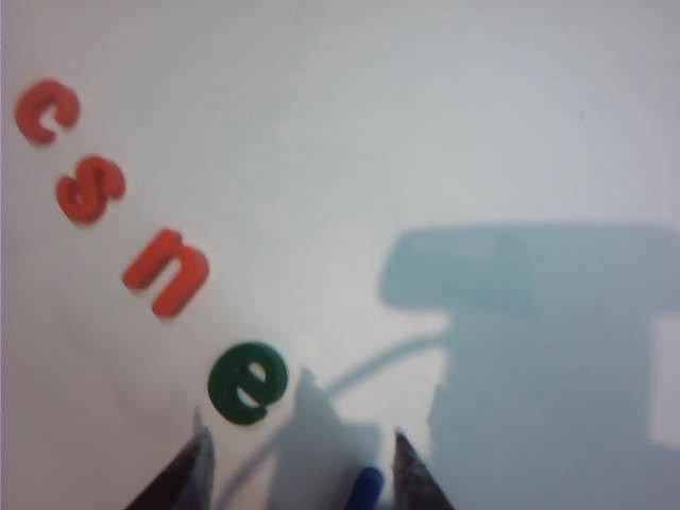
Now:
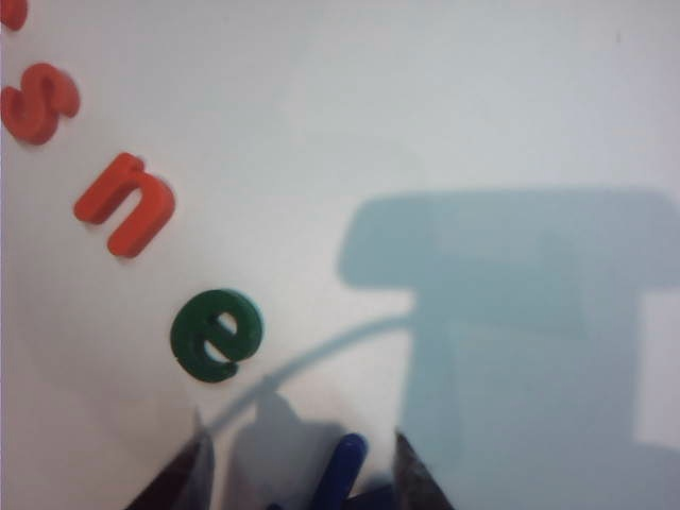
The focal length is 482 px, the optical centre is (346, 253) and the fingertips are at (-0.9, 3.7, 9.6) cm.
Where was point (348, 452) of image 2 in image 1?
[366, 485]
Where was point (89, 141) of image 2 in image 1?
[134, 219]
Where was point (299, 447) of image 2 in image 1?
[322, 482]
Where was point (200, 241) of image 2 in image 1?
[231, 300]
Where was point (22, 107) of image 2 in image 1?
[77, 194]
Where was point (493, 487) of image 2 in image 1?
out of view
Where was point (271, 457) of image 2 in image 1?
[298, 490]
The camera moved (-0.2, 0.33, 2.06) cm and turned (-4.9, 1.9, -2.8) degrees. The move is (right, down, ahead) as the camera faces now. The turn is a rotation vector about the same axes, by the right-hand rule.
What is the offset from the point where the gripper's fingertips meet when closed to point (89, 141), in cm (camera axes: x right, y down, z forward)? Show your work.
Same point in image 1: (134, 219)
Lens distortion: small
Corrected for the turn = (134, 219) rotated by (4.9, -1.9, 2.8) degrees = (115, 165)
Parallax in x = 115 - 89 = 26 px
Pixels from centre = 115 - 346 = -231 px
Depth = (focal length * move right - pixels from centre * move ahead) / parallax = (482 * (-0.2) - (-231) * 2.06) / 26 = (-96.4 - (-475.86)) / 26 = 379.46 / 26 = 14.6 cm
Right of the camera = (x - centre x) * depth / focal length = (89 - 346) * 14.6 / 482 = -7.8 cm
Down from the camera = (y - centre y) * depth / focal length = (141 - 253) * 14.6 / 482 = -3.4 cm
From the fingertips = (right, down, depth) - fingertips = (-7.8, -3.4, 14.6) - (-0.9, 3.7, 9.6) = (-6.9, -7.1, 5.0) cm
Is that point where the fingertips would close? no
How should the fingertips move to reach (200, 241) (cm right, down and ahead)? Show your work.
Same point in image 1: (231, 300)
Lens distortion: small
Corrected for the turn = (231, 300) rotated by (4.9, -1.9, 2.8) degrees = (213, 253)
Parallax in x = 213 - 200 = 13 px
Pixels from centre = 213 - 346 = -133 px
Depth = (focal length * move right - pixels from centre * move ahead) / parallax = (482 * (-0.2) - (-133) * 2.06) / 13 = (-96.4 - (-273.98)) / 13 = 177.58 / 13 = 13.7 cm
Right of the camera = (x - centre x) * depth / focal length = (200 - 346) * 13.7 / 482 = -4.1 cm
Down from the camera = (y - centre y) * depth / focal length = (241 - 253) * 13.7 / 482 = -0.3 cm
From the fingertips = (right, down, depth) - fingertips = (-4.1, -0.3, 13.7) - (-0.9, 3.7, 9.6) = (-3.2, -4.0, 4.1) cm
Is that point where the fingertips would close? no
